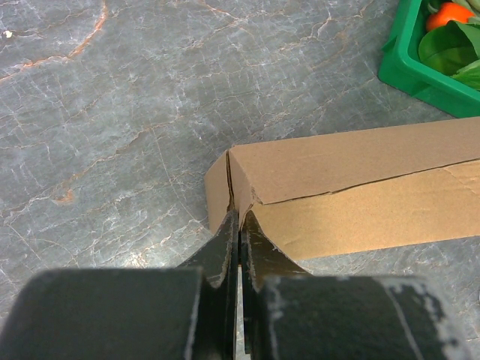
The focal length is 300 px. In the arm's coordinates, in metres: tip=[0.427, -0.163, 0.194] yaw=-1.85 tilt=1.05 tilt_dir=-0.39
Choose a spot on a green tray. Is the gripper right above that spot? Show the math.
Green tray: at (402, 70)
Going straight down, the gripper lands at: (213, 225)
Gap right in the picture ≈ 0.215 m
Gap up in the picture ≈ 0.176 m
Picture right, in the arm's axes = (cos(yaw), sin(yaw)) = (cos(-1.85), sin(-1.85)) = (-0.276, -0.961)
Picture up, in the arm's axes = (-sin(yaw), cos(yaw)) = (0.961, -0.276)
Move = gap right × picture right + gap up × picture up = 0.215 × (-0.276, -0.961) + 0.176 × (0.961, -0.276) = (0.110, -0.255) m
Goal = tip + move = (0.427, -0.163) + (0.110, -0.255) = (0.537, -0.418) m
Length of the move = √(0.110² + (-0.255)²) = 0.278 m
Lined up (within 0.02 m)? 0.278 ≥ 0.02, so no
